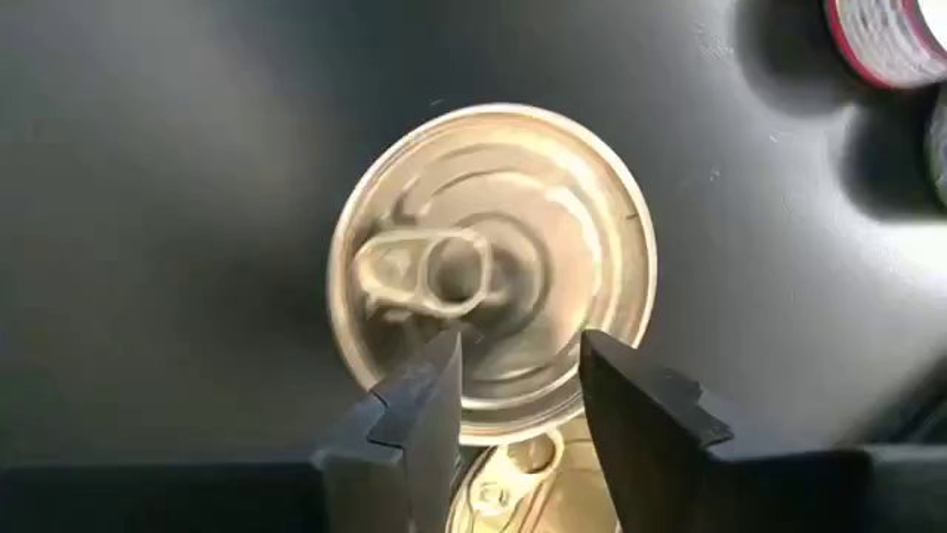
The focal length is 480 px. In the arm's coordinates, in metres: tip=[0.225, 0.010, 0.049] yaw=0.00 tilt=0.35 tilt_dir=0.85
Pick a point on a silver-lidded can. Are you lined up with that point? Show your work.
Silver-lidded can: pixel (890, 31)
Going straight down, the gripper lands at: (503, 330)
Gap right in the image ≈ 0.159 m
Gap up in the image ≈ 0.101 m
Image right, in the arm's axes = (cos(yaw), sin(yaw)) = (cos(0.00), sin(0.00)) = (1.000, 0.000)
Image up, in the arm's axes = (-sin(yaw), cos(yaw)) = (0.000, 1.000)
Move = gap right * image right + gap up * image up = 0.159 * (1.000, 0.000) + 0.101 * (0.000, 1.000) = (0.159, 0.101) m
Target = tip + move = (0.225, 0.010) + (0.159, 0.101) = (0.384, 0.111) m
Distance to move = sqrt(0.159^2 + 0.101^2) = 0.188 m
Lined up (within 0.02 m)? 0.188 >= 0.02, so no
